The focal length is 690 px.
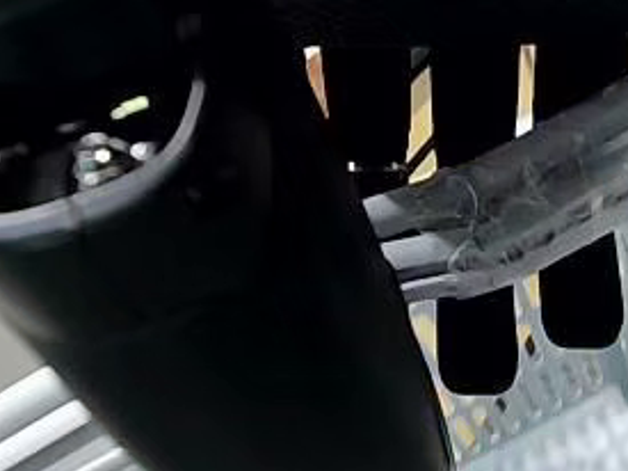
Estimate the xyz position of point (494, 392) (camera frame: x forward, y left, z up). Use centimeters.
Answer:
(12.6, -3.4, -3.0)

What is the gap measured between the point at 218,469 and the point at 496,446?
0.366 m

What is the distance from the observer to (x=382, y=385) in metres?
0.066

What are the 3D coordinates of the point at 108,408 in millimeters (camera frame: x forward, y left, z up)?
(63, 18, -15)

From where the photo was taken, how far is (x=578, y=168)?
0.090 metres

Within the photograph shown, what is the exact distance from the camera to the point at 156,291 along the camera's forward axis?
2.21 inches

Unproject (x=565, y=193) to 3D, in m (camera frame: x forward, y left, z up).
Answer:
(0.089, -0.034, 0.006)

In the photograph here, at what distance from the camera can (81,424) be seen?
11.9 centimetres

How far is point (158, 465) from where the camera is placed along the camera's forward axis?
0.067 metres

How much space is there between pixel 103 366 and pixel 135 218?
1.4cm

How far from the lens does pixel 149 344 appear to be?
58 millimetres

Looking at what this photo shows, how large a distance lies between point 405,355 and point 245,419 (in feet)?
0.054

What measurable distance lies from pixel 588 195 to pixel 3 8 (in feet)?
0.228

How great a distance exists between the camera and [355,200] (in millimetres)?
64

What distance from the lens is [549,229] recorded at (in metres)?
0.090

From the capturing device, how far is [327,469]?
0.068 m

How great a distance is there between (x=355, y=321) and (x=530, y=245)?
0.038 metres
